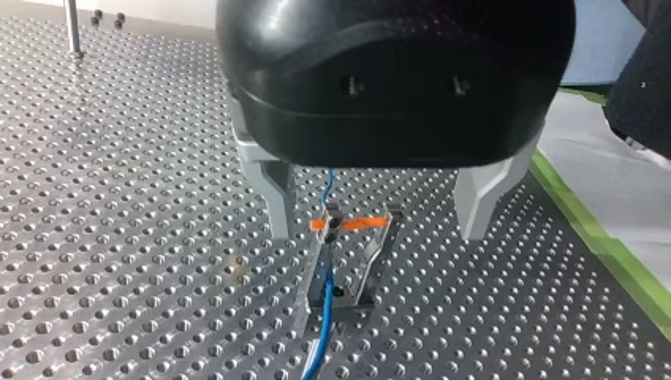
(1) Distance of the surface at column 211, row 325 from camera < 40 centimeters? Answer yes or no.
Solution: Yes.
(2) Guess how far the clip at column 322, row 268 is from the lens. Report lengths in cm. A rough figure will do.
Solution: 18
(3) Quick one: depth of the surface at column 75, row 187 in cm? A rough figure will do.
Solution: 39
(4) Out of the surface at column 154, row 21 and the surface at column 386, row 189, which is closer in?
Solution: surface at column 386, row 189
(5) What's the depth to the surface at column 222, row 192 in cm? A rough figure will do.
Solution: 43
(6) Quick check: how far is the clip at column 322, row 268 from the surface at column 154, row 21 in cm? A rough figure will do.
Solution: 66
